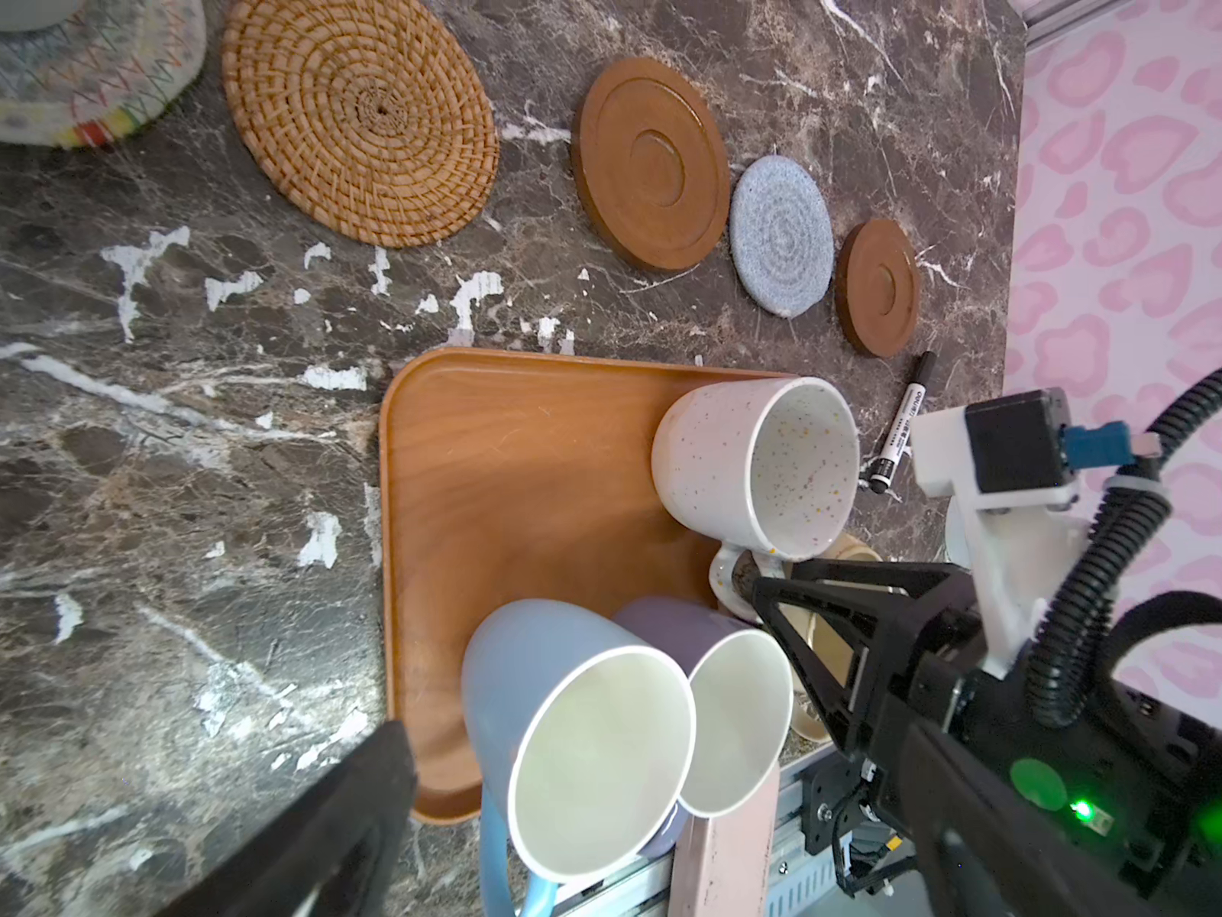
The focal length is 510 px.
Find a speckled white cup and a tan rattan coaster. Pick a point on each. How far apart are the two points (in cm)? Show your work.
Speckled white cup: at (755, 418), depth ≈ 24.6 cm
Tan rattan coaster: at (358, 103), depth ≈ 22.1 cm
Gap across the image ≈ 21.6 cm
Depth gap = 24.6 - 22.1 = 2.5 cm
Distance = √(gap across the image² + depth gap²) = √(21.6² + 2.5²) = 21.7 cm
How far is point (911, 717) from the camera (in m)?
0.177
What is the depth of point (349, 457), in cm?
23.2
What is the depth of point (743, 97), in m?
0.353
